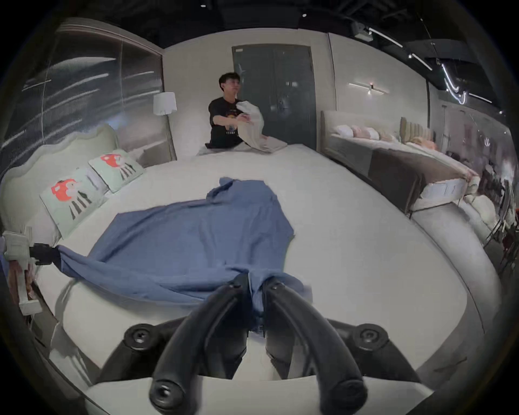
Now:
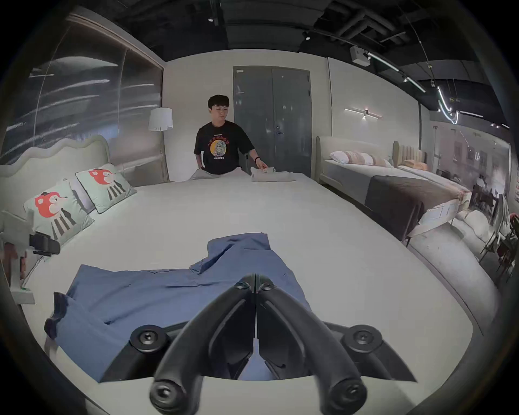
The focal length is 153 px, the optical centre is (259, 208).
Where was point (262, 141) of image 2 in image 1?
[267, 118]
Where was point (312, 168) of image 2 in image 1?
[318, 143]
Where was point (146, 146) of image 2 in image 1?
[152, 130]
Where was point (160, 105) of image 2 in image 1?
[163, 90]
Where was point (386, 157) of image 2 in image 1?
[393, 133]
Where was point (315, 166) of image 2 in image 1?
[320, 141]
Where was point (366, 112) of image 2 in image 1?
[372, 87]
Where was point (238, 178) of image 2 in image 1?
[240, 150]
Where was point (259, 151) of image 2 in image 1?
[264, 127]
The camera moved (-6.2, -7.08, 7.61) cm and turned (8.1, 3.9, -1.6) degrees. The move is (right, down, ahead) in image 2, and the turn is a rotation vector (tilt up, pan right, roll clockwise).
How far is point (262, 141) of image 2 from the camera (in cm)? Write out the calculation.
Same point in image 1: (267, 118)
Lens distortion: too large to triangulate
Depth ≈ 262.5 cm
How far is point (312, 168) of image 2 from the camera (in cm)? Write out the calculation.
Same point in image 1: (318, 143)
Lens distortion: too large to triangulate
Depth ≈ 289.7 cm
